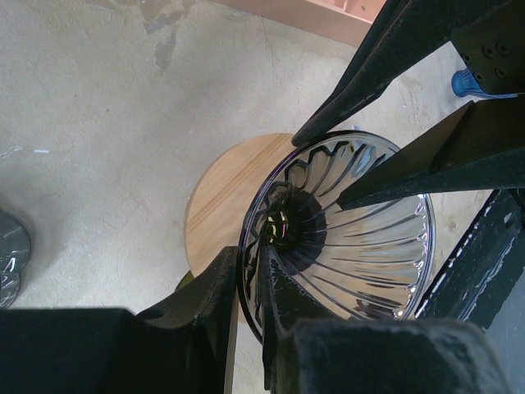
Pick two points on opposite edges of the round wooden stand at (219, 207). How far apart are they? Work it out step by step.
Real size ≈ 8.4 cm
Edges: (187, 261), (264, 135)
Size in pixels = √((264 - 187)² + (261 - 135)²) = 148 px
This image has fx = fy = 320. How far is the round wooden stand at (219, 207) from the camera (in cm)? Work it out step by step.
Distance from the camera = focal length × real size / size in pixels = 320 × 8.4 / 148 = 18.2 cm
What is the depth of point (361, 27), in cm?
28.1
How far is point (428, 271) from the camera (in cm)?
16.4
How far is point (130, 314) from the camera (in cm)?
3.6
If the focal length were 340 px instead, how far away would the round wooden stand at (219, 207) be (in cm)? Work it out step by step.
Distance from the camera = focal length × real size / size in pixels = 340 × 8.4 / 148 = 19.3 cm
